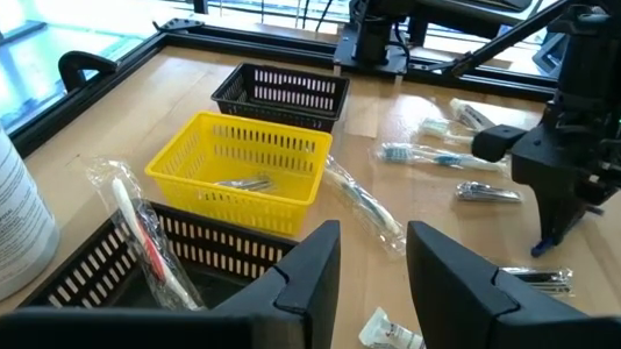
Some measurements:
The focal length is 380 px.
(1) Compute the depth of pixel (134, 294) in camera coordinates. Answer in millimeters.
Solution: 308
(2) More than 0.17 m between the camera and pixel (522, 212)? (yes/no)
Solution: Yes.
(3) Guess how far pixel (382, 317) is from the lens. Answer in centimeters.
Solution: 28.9
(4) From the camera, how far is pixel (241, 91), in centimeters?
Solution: 52.5
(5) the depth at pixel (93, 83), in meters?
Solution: 0.539
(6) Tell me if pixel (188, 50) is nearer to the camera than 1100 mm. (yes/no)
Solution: Yes.
